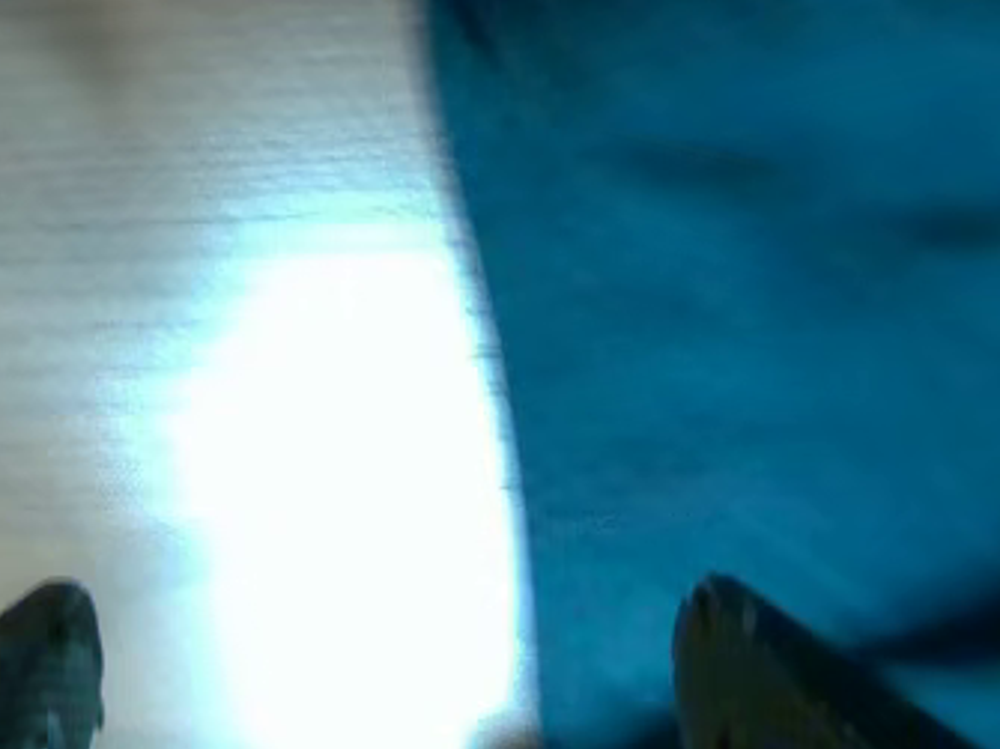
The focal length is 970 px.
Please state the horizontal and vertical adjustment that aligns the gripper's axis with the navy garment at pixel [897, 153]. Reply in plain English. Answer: Translate 8.8 cm to the right and 1.9 cm up.
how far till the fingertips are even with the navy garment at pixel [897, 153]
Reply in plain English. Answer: Roughly 9.0 cm.
